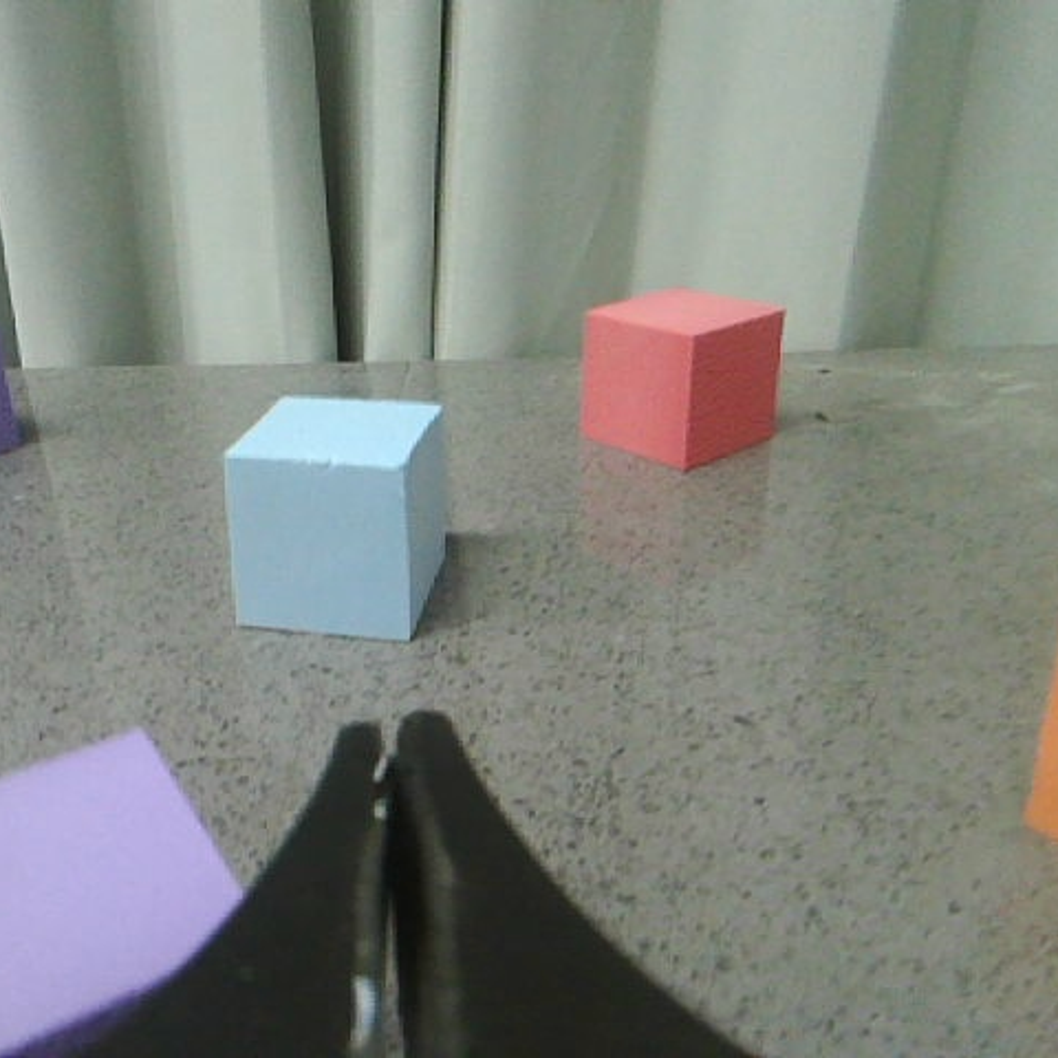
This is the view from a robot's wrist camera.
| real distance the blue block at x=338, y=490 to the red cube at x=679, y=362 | 19 cm. |
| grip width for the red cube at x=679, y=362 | 8 cm. |
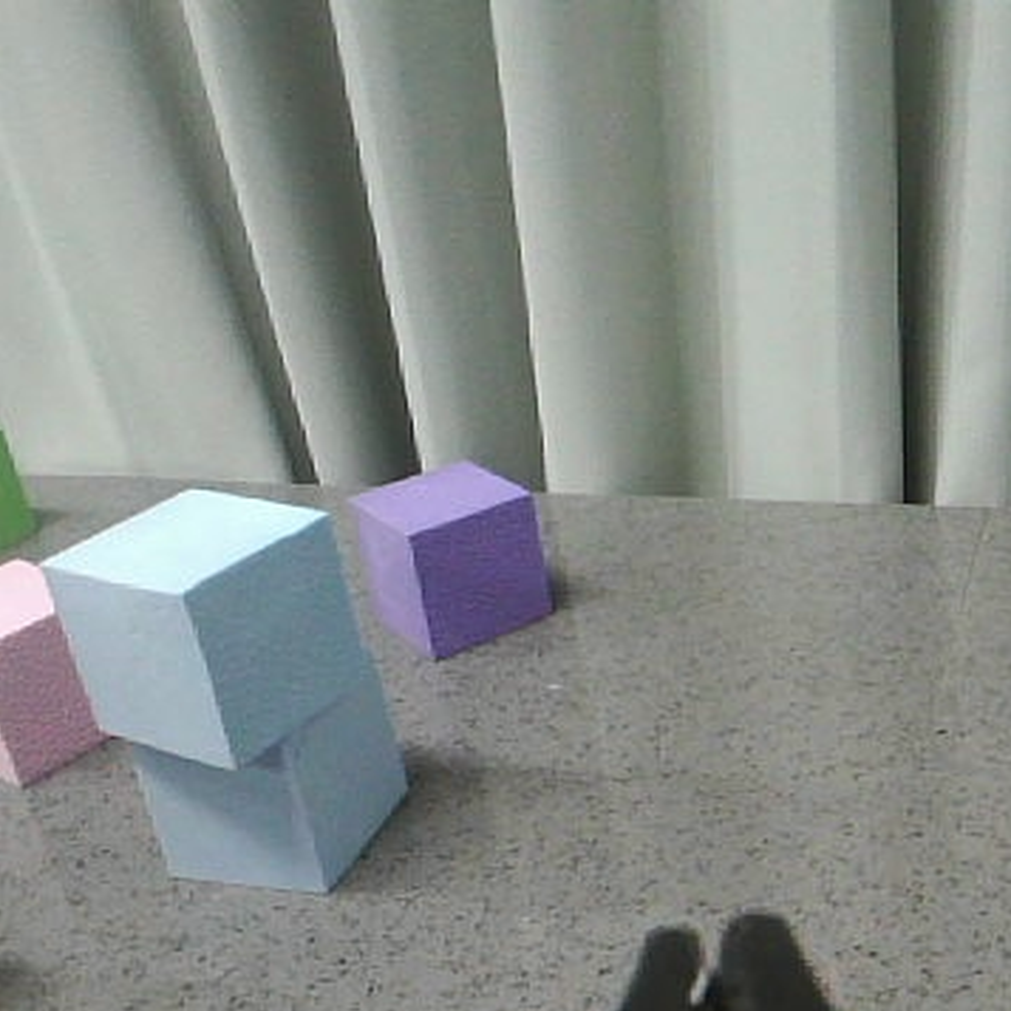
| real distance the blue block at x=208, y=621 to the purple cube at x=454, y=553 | 19 cm. |
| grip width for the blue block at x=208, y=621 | 8 cm. |
